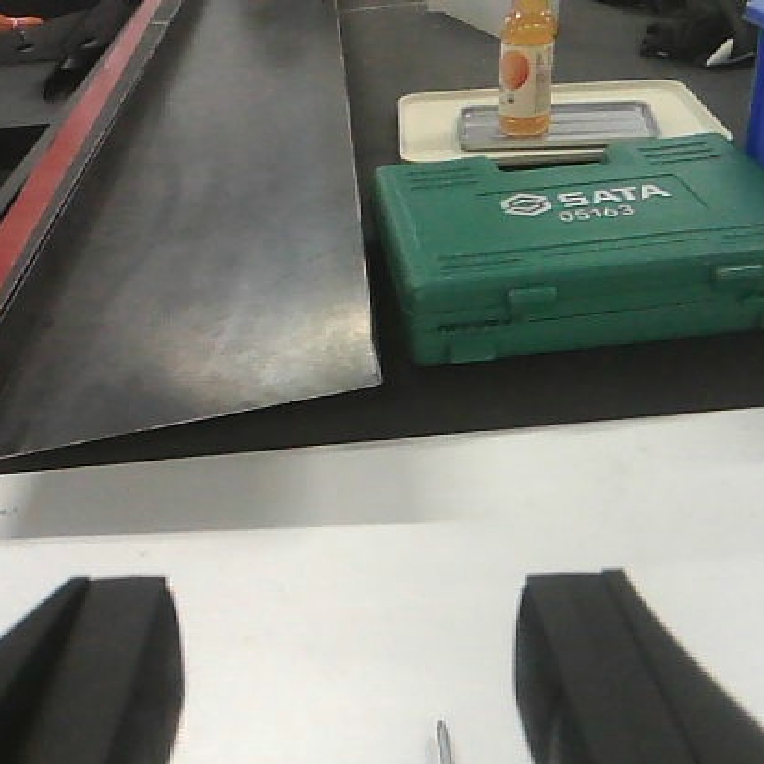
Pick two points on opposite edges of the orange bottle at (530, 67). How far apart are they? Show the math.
Actual size ≈ 6.0 cm
Endpoints: (499, 65), (551, 70)
Apparent size = √((551 - 499)² + (70 - 65)²) = 52 px
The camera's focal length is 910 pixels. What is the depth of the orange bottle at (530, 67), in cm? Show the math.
Distance = focal length · actual size / apparent size = 910 · 6.0 / 52 = 105.0 cm
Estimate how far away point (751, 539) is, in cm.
59.0
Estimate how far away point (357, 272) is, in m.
0.76
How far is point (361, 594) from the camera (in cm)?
57.5
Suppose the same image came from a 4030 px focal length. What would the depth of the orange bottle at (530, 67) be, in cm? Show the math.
Distance = focal length · actual size / apparent size = 4030 · 6.0 / 52 = 465.0 cm
